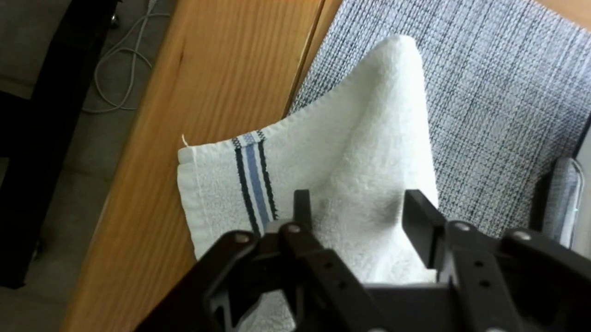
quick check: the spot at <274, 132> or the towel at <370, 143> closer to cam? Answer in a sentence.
Checking the spot at <274, 132> against the towel at <370, 143>, the one with less depth is the towel at <370, 143>.
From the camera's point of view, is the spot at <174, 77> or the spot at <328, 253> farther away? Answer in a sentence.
Comparing how far the spot at <328, 253> and the spot at <174, 77> are from the camera, the farther is the spot at <174, 77>.
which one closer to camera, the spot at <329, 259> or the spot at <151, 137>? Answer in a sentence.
In this photo, of the spot at <329, 259> and the spot at <151, 137>, the one closer to the camera is the spot at <329, 259>.
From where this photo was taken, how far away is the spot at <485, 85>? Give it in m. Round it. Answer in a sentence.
The image puts the spot at <485, 85> at a depth of 0.22 m.
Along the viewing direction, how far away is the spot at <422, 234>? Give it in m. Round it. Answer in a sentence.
Looking through the camera, the spot at <422, 234> is about 0.14 m away.
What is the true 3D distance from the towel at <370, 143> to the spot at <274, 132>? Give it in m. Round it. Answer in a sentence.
A straight line from the towel at <370, 143> to the spot at <274, 132> would be 0.07 m long.
